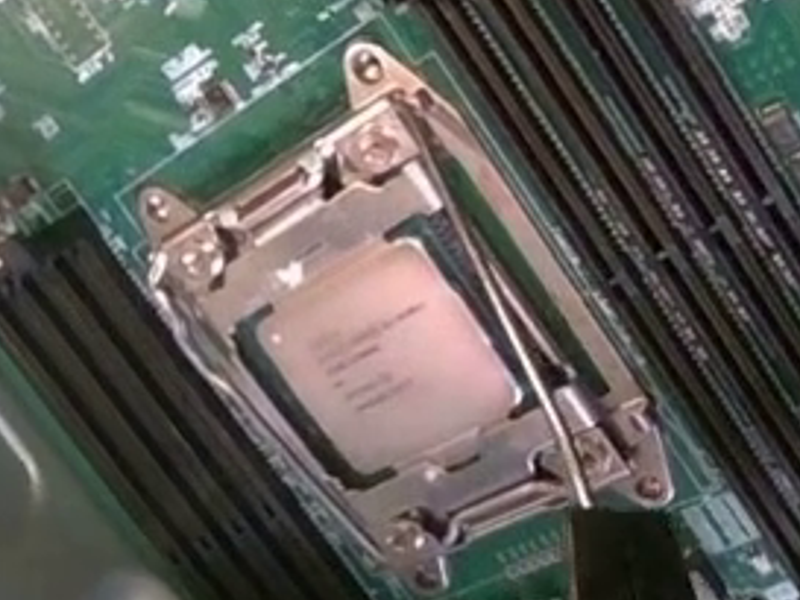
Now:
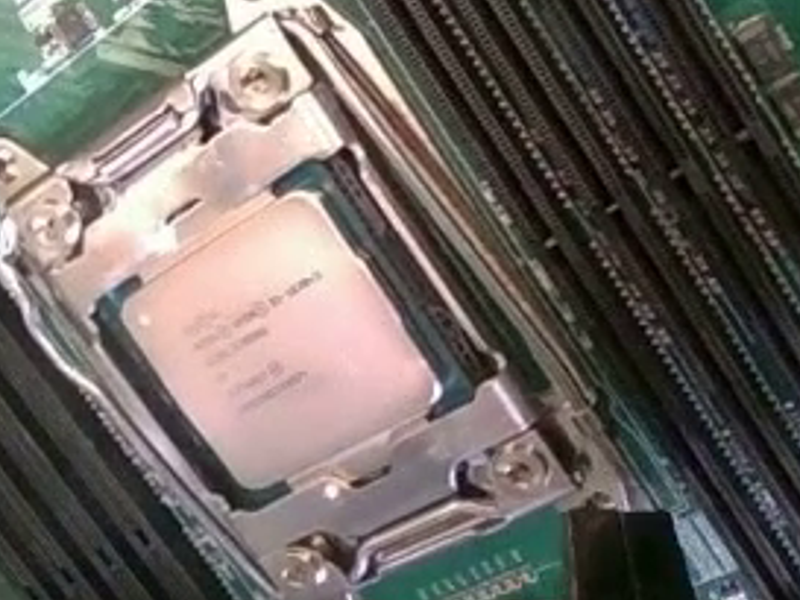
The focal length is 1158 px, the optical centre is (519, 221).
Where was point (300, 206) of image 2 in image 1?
[407, 250]
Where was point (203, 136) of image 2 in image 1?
[327, 193]
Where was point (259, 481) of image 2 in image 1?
[369, 467]
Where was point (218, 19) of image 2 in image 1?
[340, 97]
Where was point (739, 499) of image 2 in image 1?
[762, 481]
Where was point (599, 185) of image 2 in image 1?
[650, 236]
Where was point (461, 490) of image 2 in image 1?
[536, 473]
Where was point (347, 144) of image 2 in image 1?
[446, 203]
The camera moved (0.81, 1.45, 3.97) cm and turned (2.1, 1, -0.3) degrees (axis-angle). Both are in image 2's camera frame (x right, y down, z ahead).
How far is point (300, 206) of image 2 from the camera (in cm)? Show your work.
In image 1: (407, 250)
Lens distortion: small
With the camera's turn undone = (407, 250) rotated by (-2.1, -1, 0.3) degrees = (386, 292)
Parallax in x = 386 - 300 = 86 px
Pixels from centre = 386 - 519 = -133 px
Depth = (focal length * move right - pixels from centre * move ahead) / parallax = (1158 * 0.81 - (-133) * 3.97) / 86 = (937.98 - (-528.01)) / 86 = 1465.99 / 86 = 17.0 cm
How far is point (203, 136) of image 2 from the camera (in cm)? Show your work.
In image 1: (327, 193)
Lens distortion: small
With the camera's turn undone = (327, 193) rotated by (-2.1, -1, 0.3) degrees = (306, 234)
Parallax in x = 306 - 203 = 103 px
Pixels from centre = 306 - 519 = -213 px
Depth = (focal length * move right - pixels from centre * move ahead) / parallax = (1158 * 0.81 - (-213) * 3.97) / 103 = (937.98 - (-845.61)) / 103 = 1783.59 / 103 = 17.3 cm
